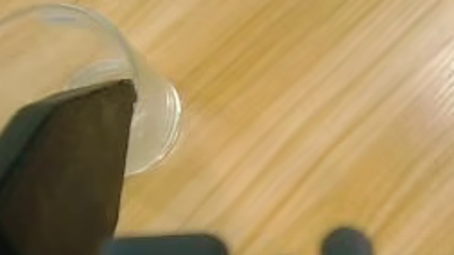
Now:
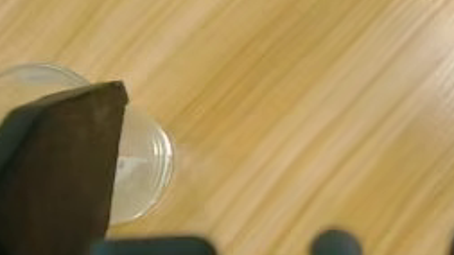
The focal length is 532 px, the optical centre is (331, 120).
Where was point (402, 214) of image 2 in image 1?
[403, 184]
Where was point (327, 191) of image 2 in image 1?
[332, 157]
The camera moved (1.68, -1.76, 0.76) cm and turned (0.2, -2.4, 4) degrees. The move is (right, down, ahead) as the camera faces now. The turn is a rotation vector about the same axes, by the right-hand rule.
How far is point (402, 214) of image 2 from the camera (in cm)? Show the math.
Same point in image 1: (403, 184)
Lens distortion: small
Corrected for the turn = (403, 184) rotated by (-0.2, 2.4, -4) degrees = (430, 180)
Shift in y = 180 − 214 = -34 px
Pixels from centre = 180 − 120 = 60 px
Depth = (focal length × move down − pixels from centre × move ahead) / shift = (532 × (-1.76) − 60 × 0.76) / (-34) = (-936.32 − 45.6) / (-34) = -981.92 / (-34) = 28.9 cm
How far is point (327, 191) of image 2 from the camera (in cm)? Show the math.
Same point in image 1: (332, 157)
Lens distortion: small
Corrected for the turn = (332, 157) rotated by (-0.2, 2.4, -4) degrees = (357, 158)
Shift in y = 158 − 191 = -33 px
Pixels from centre = 158 − 120 = 38 px
Depth = (focal length × move down − pixels from centre × move ahead) / shift = (532 × (-1.76) − 38 × 0.76) / (-33) = (-936.32 − 28.88) / (-33) = -965.2 / (-33) = 29.2 cm
